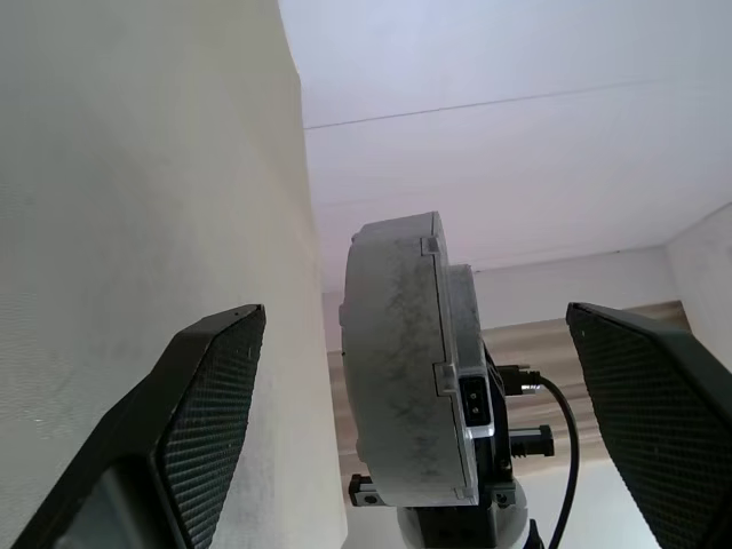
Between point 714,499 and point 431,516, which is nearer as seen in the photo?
point 714,499

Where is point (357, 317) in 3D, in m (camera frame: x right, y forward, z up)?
(-0.003, 0.108, -0.010)

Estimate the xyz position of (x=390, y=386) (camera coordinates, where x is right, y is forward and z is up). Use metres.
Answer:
(0.005, 0.105, -0.025)

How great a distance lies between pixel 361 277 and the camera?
0.113 metres

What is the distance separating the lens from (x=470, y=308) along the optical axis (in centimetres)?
11.8

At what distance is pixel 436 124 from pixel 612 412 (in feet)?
2.679

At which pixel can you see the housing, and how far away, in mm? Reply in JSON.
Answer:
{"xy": [400, 356], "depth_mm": 104}

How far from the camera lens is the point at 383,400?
4.18 inches

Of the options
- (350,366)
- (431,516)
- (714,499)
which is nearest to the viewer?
(714,499)

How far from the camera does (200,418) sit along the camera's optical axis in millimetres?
68

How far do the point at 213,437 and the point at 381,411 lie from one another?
1.75 inches

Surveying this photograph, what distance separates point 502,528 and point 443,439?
0.422 ft

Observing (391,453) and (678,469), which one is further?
(391,453)

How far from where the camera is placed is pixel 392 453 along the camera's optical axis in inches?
4.37

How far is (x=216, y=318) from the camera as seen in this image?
9.6cm

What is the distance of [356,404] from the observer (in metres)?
0.108

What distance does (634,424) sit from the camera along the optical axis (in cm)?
8.0

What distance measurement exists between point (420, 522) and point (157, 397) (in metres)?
0.182
